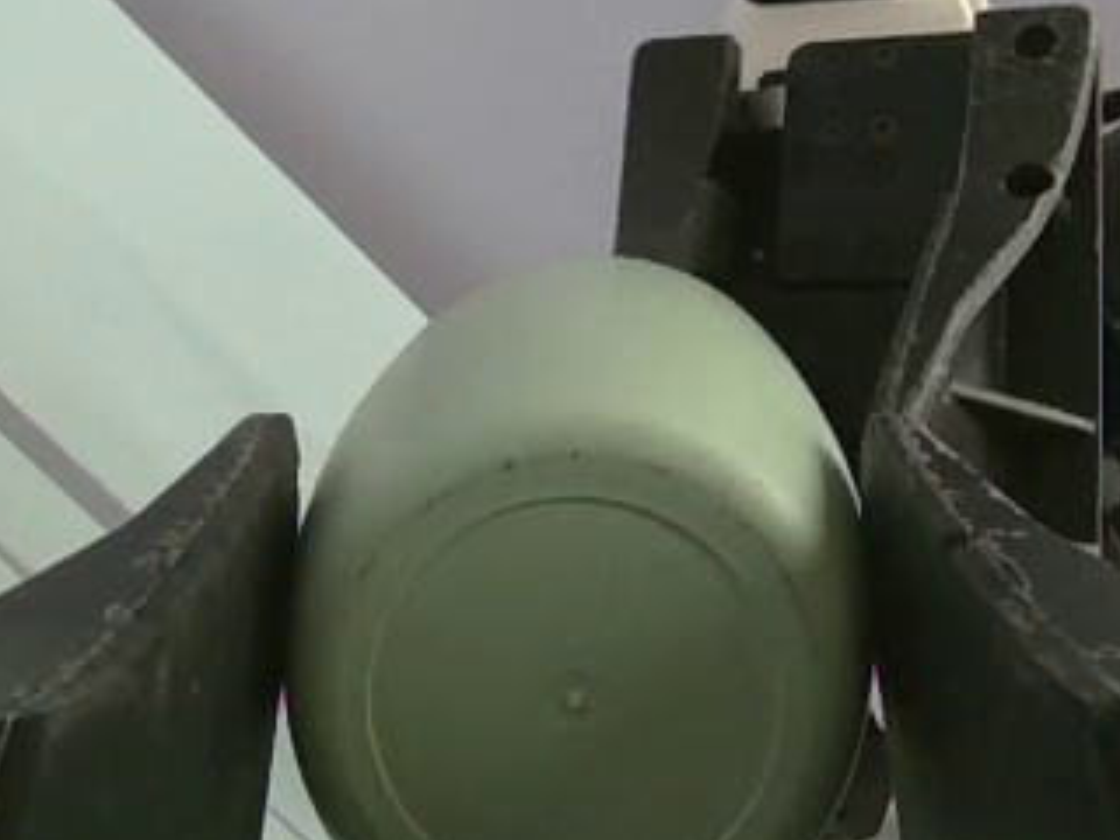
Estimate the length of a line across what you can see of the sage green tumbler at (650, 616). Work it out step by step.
Real span ≈ 5.0 cm
Edge pixels: (295, 616), (862, 616)
Apparent span = 862 - 295 = 567 px
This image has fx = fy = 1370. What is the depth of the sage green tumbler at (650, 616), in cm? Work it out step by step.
Depth = focal length · real span / apparent span = 1370 · 5.0 / 567 = 12.1 cm
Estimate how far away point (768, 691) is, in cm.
11.7
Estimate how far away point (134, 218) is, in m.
0.633
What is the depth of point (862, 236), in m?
0.263
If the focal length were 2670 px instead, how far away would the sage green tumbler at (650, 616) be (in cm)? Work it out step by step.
Depth = focal length · real span / apparent span = 2670 · 5.0 / 567 = 23.5 cm
